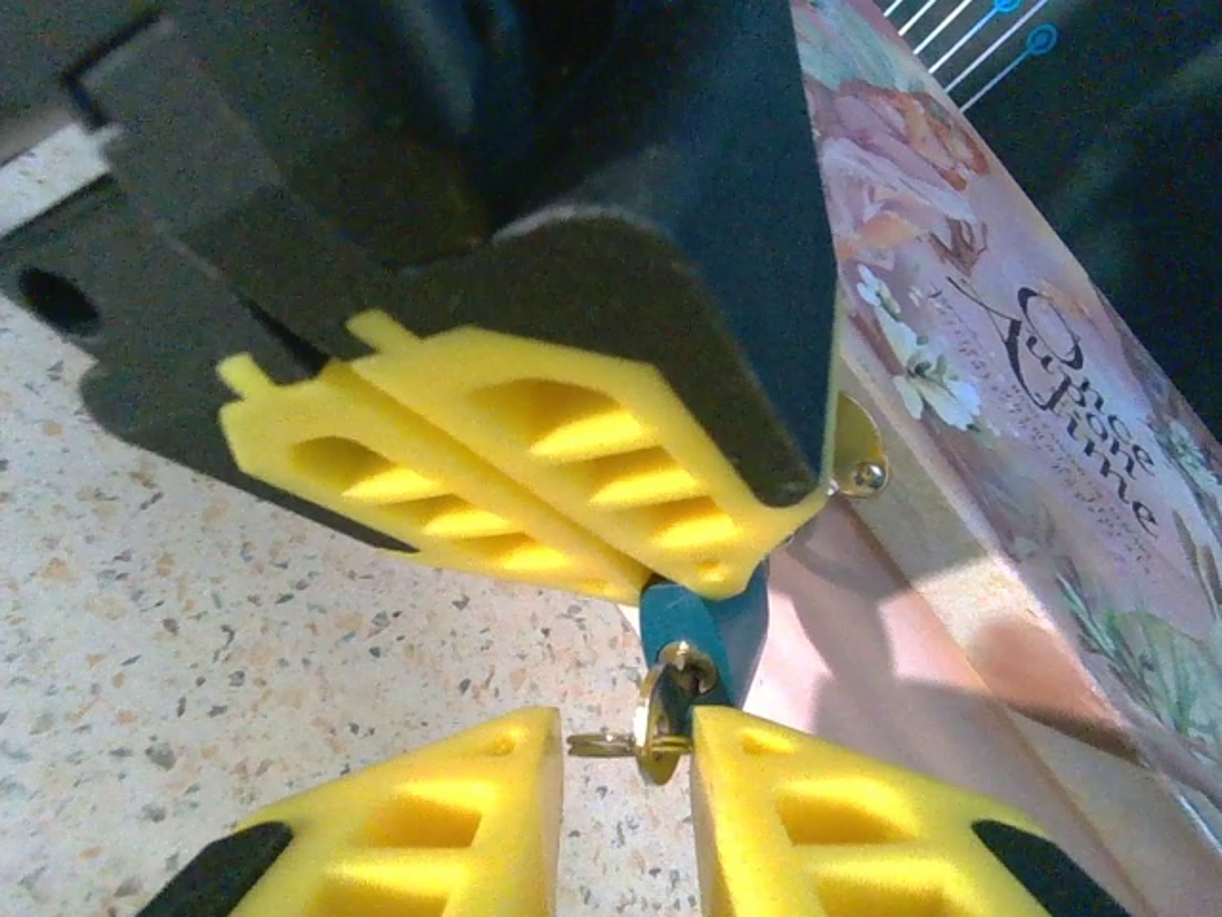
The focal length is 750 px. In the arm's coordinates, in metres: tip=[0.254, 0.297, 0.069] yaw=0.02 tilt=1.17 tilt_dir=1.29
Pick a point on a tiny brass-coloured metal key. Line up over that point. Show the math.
Tiny brass-coloured metal key: pixel (659, 726)
Where the gripper would land: (625, 744)
Gap right in the picture ≈ 0.001 m
Gap up in the picture ≈ 0.001 m
Picture right, in the arm's axes = (cos(yaw), sin(yaw)) = (cos(0.02), sin(0.02)) = (1.000, 0.020)
Picture up, in the arm's axes = (-sin(yaw), cos(yaw)) = (-0.020, 1.000)
Move = gap right × picture right + gap up × picture up = 0.001 × (1.000, 0.020) + 0.001 × (-0.020, 1.000) = (0.001, 0.001) m
Goal = tip + move = (0.254, 0.297) + (0.001, 0.001) = (0.255, 0.298) m
Distance to move = √(0.001² + 0.001²) = 0.001 m
Lined up before moving (within 0.02 m)? 0.001 < 0.02, so yes
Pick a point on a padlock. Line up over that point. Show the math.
Padlock: pixel (695, 621)
Where the gripper would land: (625, 744)
Gap right in the picture ≈ 0.002 m
Gap up in the picture ≈ 0.013 m
Picture right, in the arm's axes = (cos(yaw), sin(yaw)) = (cos(0.02), sin(0.02)) = (1.000, 0.020)
Picture up, in the arm's axes = (-sin(yaw), cos(yaw)) = (-0.020, 1.000)
Move = gap right × picture right + gap up × picture up = 0.002 × (1.000, 0.020) + 0.013 × (-0.020, 1.000) = (0.002, 0.013) m
Goal = tip + move = (0.254, 0.297) + (0.002, 0.013) = (0.256, 0.310) m
Distance to move = √(0.002² + 0.013²) = 0.013 m
Lined up before moving (within 0.02 m)? 0.013 < 0.02, so yes
